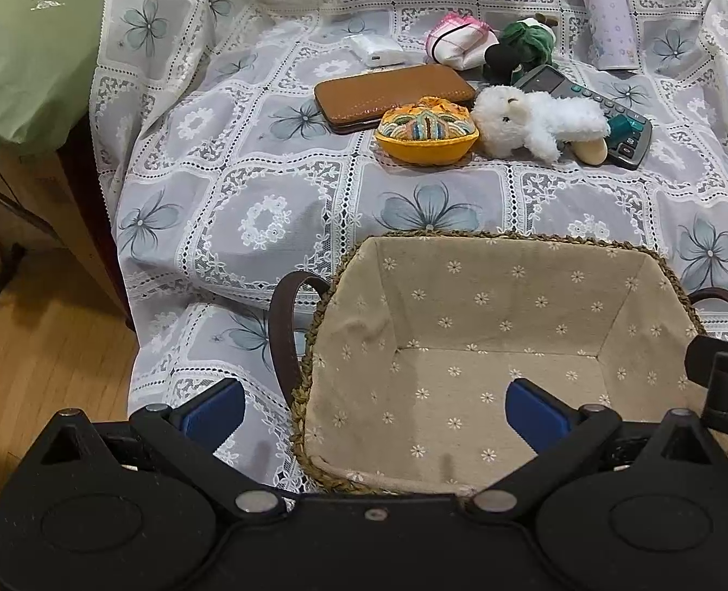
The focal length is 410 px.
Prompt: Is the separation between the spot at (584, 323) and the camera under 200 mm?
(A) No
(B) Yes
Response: A

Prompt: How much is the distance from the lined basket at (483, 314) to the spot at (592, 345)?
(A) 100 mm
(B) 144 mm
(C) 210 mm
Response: A

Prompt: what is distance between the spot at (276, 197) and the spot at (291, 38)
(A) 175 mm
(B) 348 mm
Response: B

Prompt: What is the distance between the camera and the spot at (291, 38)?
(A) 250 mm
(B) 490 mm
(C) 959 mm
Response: B

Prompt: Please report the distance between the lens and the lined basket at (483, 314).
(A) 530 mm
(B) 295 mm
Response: B

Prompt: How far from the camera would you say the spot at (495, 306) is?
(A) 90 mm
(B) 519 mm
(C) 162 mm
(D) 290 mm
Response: D

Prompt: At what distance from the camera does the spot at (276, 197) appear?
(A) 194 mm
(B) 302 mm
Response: B

